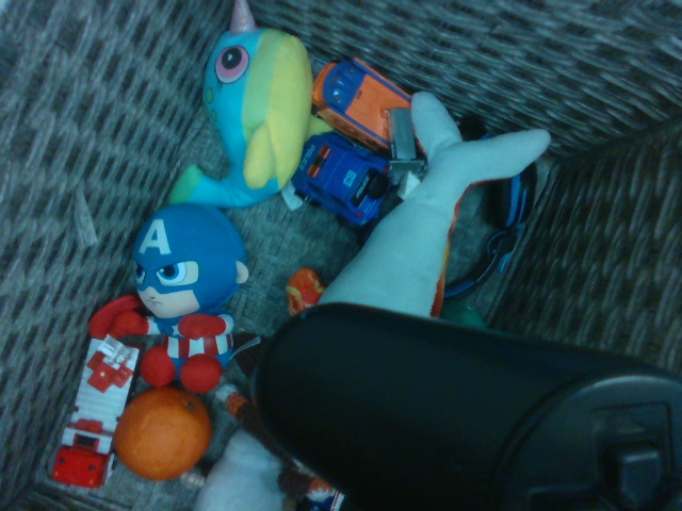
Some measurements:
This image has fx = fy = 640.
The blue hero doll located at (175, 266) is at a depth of 42.7 cm.
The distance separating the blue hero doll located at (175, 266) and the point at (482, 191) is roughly 23.2 cm.
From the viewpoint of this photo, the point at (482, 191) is 49.0 cm away.
